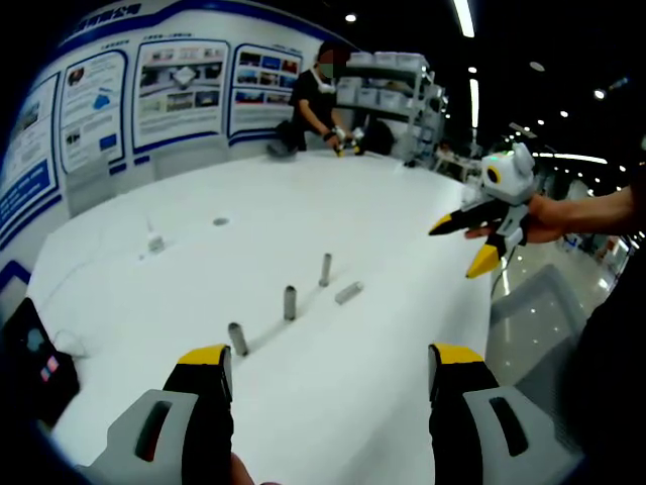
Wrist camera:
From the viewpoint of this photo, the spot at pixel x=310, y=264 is 0.383 m away.
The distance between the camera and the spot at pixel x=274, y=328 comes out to 0.263 m.
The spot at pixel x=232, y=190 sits 0.636 m from the camera.
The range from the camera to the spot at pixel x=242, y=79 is 1.587 m.
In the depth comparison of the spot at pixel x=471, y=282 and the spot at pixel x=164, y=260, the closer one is the spot at pixel x=164, y=260.
